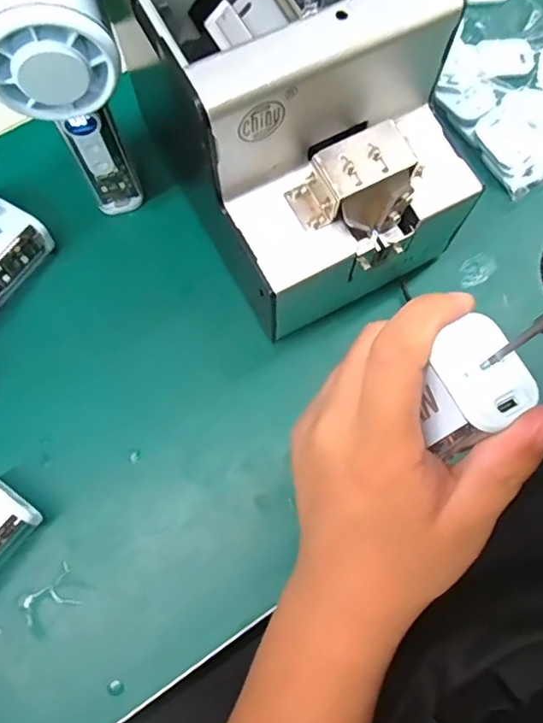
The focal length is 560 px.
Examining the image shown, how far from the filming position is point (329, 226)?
0.904 feet

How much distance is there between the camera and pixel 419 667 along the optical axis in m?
0.297

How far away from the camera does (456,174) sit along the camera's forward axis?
288mm

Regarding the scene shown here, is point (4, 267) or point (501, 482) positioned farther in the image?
point (4, 267)

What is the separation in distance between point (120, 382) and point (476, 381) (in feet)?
0.745

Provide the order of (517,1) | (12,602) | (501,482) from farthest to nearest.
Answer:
1. (517,1)
2. (12,602)
3. (501,482)

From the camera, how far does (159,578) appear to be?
0.308 meters

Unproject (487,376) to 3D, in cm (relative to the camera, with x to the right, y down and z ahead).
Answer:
(7.2, 0.5, 18.3)

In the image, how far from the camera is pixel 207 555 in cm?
31.1

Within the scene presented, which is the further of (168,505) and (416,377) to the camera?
(168,505)

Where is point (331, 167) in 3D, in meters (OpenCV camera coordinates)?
(0.028, -0.089, 0.259)

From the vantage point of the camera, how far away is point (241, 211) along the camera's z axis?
278mm

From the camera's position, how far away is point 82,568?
0.308 metres

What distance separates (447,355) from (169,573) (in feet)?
0.675

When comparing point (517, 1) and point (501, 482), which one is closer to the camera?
point (501, 482)

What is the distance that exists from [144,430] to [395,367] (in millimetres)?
194

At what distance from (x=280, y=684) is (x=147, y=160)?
30.3 centimetres

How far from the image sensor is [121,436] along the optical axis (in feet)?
1.087

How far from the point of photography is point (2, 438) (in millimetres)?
334

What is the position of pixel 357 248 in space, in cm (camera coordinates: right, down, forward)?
(4.3, -5.6, 27.7)

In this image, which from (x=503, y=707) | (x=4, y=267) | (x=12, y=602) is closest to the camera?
(x=503, y=707)

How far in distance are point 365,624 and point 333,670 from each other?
0.082ft

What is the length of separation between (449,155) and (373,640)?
0.766 feet
